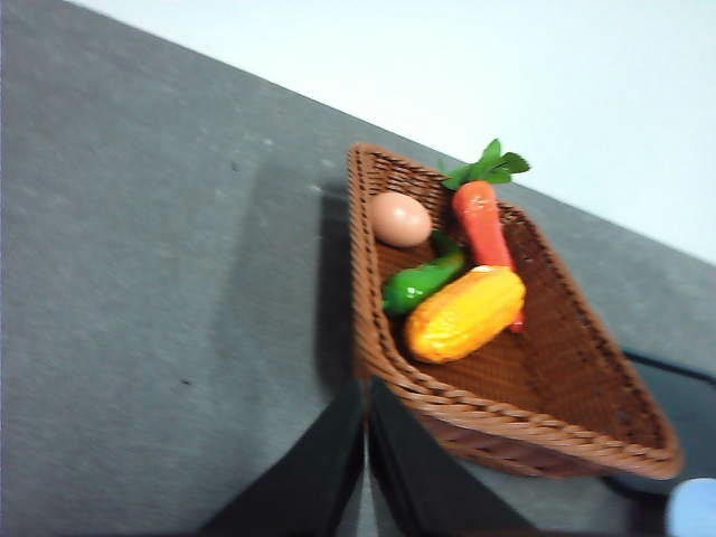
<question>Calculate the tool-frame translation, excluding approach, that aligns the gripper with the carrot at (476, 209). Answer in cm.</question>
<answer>9.6 cm right, then 3.7 cm down.</answer>
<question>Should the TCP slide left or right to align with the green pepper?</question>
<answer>Right.</answer>
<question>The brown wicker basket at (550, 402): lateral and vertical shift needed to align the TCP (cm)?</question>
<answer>12.5 cm right, then 13.6 cm down.</answer>
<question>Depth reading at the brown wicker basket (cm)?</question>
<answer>34.8 cm.</answer>
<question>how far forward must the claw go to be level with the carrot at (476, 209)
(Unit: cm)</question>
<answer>33.6 cm.</answer>
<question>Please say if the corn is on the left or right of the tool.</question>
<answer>Right.</answer>
